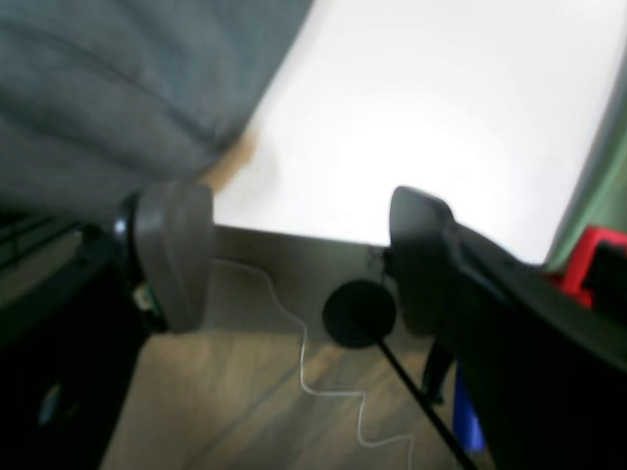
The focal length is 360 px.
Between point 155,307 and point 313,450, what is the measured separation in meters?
1.278

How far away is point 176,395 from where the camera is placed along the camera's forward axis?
99.2cm

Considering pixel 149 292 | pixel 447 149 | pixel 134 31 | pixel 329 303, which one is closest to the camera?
pixel 149 292

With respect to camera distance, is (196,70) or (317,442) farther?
(317,442)

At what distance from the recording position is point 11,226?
1.346 ft

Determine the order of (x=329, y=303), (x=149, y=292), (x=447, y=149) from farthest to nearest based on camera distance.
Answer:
1. (x=329, y=303)
2. (x=447, y=149)
3. (x=149, y=292)

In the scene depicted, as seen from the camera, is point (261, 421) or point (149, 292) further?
point (261, 421)

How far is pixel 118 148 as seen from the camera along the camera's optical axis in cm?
13.5

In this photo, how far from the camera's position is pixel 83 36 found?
124 millimetres

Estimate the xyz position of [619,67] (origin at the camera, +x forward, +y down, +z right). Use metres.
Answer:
(0.176, -0.081, 0.147)

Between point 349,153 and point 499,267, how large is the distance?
9.9cm

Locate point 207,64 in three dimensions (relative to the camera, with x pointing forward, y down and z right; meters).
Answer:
(0.134, -0.065, -0.040)

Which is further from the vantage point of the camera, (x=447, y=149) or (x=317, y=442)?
(x=317, y=442)

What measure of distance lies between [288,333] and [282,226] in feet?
2.945

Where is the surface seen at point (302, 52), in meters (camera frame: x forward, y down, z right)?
(0.145, -0.074, -0.005)

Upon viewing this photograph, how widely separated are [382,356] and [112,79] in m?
1.111

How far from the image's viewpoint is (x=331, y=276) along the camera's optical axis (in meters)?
0.992

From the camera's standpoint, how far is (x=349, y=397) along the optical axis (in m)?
1.128

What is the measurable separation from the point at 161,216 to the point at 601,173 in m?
0.213

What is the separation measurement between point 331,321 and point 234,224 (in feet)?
2.940

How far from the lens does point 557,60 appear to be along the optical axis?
0.168 m

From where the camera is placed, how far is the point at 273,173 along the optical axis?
15.6 cm

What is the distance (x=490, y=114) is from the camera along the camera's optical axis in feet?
0.554
